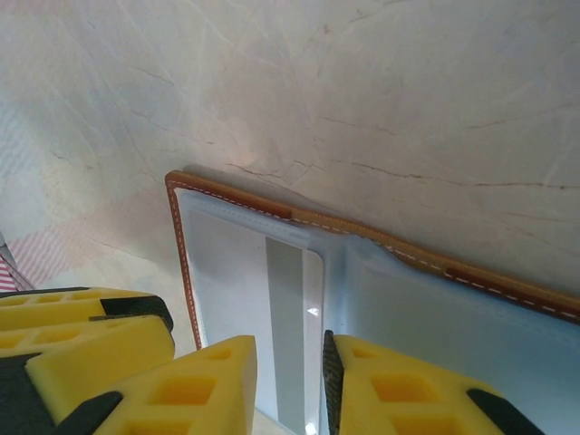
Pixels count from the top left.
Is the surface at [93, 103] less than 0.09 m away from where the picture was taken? No.
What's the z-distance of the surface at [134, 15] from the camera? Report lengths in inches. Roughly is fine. 5 in.
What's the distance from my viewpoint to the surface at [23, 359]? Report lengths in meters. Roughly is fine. 0.08 m.
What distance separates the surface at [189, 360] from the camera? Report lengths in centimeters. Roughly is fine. 7 cm.
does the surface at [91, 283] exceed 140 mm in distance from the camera Yes.
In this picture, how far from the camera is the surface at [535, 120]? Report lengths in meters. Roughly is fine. 0.06 m.
